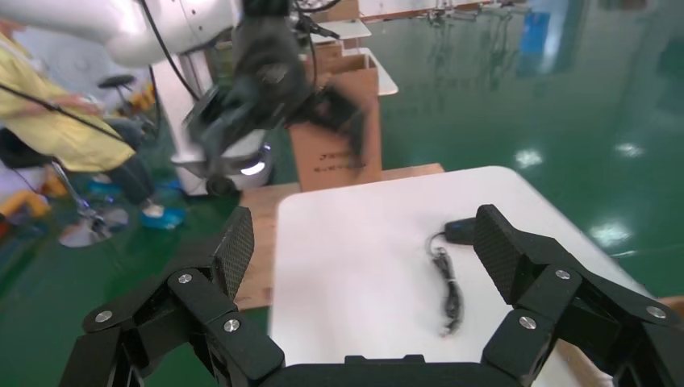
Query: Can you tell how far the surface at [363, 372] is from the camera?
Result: It's roughly 6.7 cm from the lens.
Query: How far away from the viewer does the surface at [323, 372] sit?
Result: About 6.7 cm.
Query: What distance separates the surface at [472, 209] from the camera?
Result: That's 74.6 cm.
